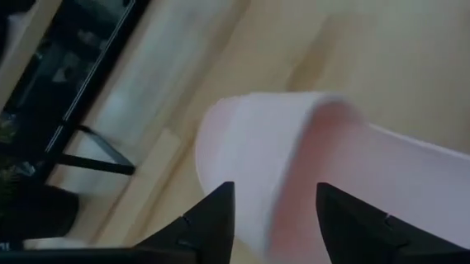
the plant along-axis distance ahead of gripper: 168 mm.
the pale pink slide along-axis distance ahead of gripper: 38 mm.
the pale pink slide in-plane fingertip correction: Right by 7 mm and up by 12 mm.
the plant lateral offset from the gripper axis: Left by 288 mm.
